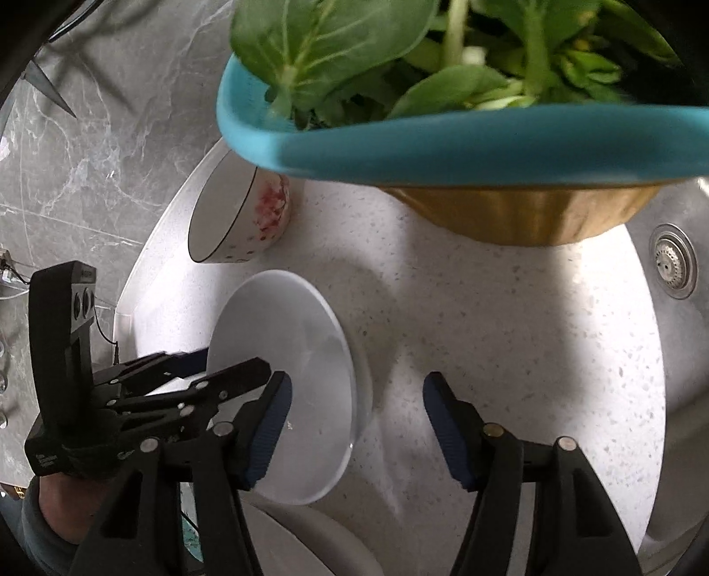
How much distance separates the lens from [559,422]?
9.4cm

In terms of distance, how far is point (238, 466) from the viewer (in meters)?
0.060

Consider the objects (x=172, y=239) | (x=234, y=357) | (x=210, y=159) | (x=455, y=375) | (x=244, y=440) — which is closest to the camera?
(x=244, y=440)

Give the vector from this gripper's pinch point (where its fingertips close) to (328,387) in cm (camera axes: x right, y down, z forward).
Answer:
(-1.9, 1.7, 4.4)

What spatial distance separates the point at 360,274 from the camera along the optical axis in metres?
0.174

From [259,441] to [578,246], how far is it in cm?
16.5

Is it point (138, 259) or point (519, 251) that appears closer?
point (519, 251)

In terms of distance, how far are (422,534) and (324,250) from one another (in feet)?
0.676

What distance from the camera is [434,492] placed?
0.121 meters

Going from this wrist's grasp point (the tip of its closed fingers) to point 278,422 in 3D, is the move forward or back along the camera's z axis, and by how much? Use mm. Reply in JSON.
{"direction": "back", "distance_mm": 34}

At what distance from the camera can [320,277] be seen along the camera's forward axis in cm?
19.3

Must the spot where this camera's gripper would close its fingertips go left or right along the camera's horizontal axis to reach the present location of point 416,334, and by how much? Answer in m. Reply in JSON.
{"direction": "right", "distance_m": 0.033}

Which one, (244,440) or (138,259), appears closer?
(244,440)

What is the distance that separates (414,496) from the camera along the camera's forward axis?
0.127m

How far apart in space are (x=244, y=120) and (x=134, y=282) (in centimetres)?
61.9

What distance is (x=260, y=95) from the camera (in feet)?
0.302

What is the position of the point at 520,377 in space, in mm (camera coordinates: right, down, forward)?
(81, 34, 111)

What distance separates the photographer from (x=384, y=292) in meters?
0.161

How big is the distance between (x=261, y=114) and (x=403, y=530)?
0.758 feet

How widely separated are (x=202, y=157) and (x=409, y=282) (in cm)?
29.4

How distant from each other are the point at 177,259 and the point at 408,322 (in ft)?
1.403

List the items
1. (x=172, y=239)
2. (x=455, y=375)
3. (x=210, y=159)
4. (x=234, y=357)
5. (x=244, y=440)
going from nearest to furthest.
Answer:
(x=244, y=440)
(x=455, y=375)
(x=234, y=357)
(x=210, y=159)
(x=172, y=239)

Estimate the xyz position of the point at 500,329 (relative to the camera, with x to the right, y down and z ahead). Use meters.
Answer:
(0.073, 0.011, 0.121)

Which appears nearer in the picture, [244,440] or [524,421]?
[244,440]

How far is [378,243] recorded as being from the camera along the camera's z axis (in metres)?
0.169

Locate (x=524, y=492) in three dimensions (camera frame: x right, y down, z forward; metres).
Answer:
(0.088, 0.096, 0.094)

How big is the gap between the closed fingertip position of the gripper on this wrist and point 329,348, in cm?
5.1
